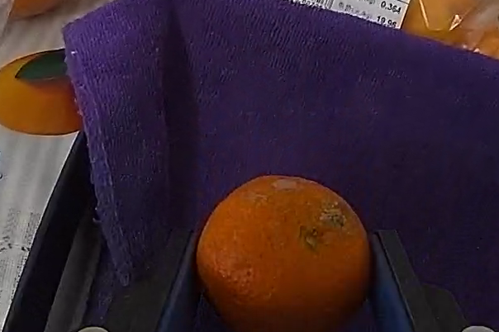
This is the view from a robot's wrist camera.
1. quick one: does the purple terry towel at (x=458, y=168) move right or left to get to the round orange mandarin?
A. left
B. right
A. left
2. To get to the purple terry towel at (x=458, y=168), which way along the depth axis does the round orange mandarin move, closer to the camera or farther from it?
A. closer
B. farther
B. farther
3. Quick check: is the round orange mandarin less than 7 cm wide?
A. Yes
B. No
A. Yes
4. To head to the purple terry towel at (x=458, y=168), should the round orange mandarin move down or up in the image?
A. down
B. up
B. up
